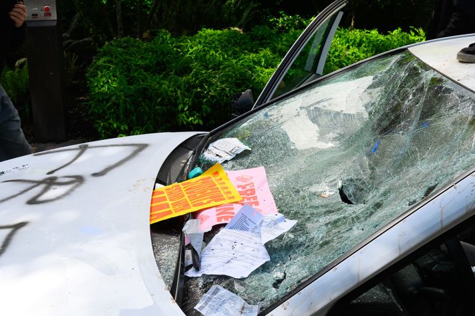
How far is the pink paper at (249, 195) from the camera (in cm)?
230.7
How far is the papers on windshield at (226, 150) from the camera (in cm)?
274.6
